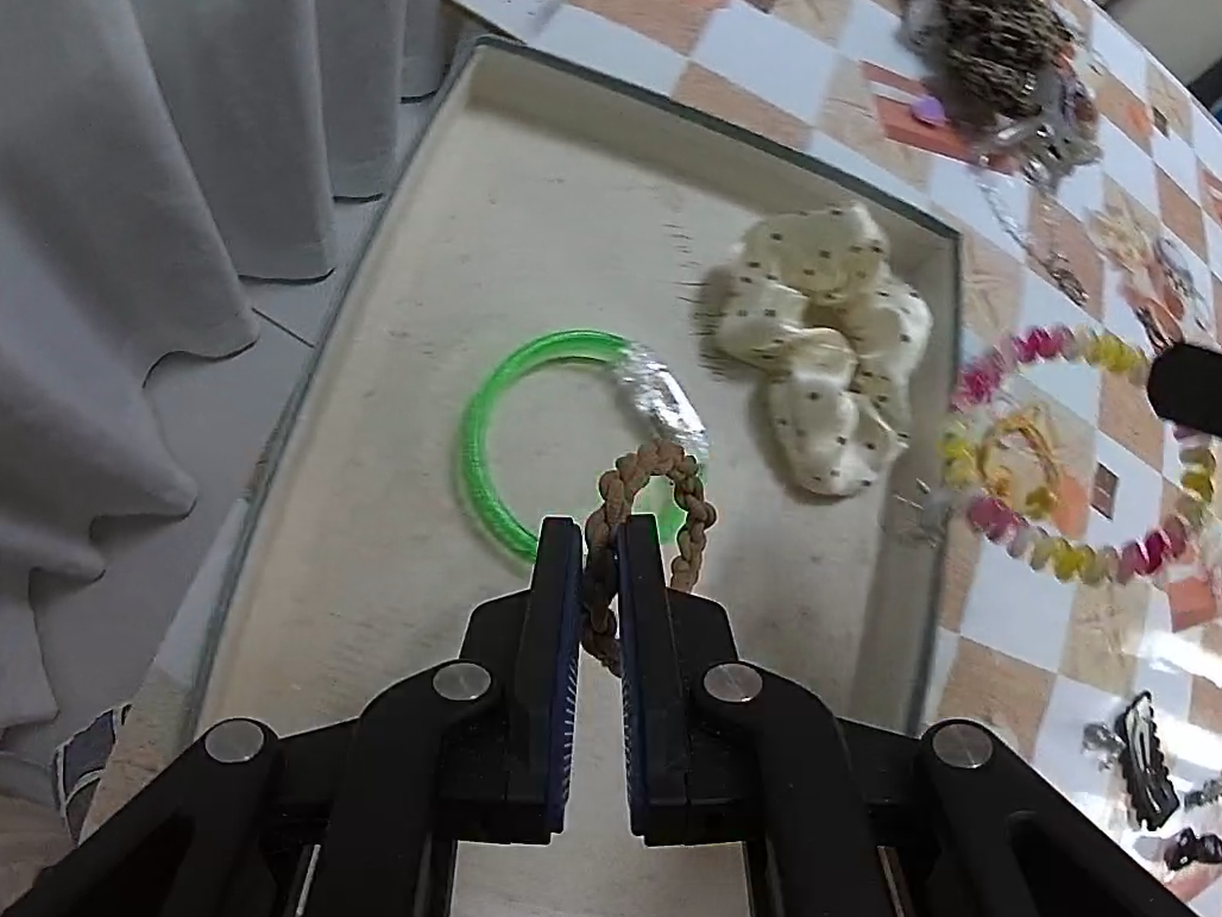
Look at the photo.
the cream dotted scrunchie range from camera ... 25.3cm.
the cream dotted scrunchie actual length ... 9.7cm.
